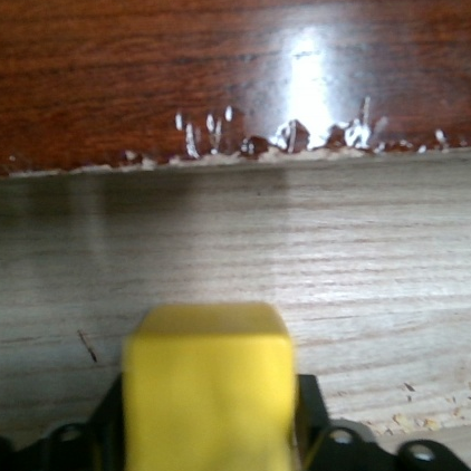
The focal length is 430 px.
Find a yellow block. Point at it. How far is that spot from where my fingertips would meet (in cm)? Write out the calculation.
Where the fingertips would meet: pixel (220, 396), depth ≈ 16.4 cm
Yellow block: pixel (210, 372), depth ≈ 12.5 cm
Ahead = object depth - fingertip depth = 12.5 - 16.4 = -3.9 cm
Right of the fingertips ≈ 0.0 cm
Down from the fingertips ≈ -2.1 cm
Distance = sqrt(ahead^2 + right^2 + down^2) = sqrt((-3.9)^2 + 0.0^2 + (-2.1)^2) = 4.4 cm
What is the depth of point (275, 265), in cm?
17.9
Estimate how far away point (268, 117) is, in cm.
8.8
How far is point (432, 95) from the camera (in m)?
0.091
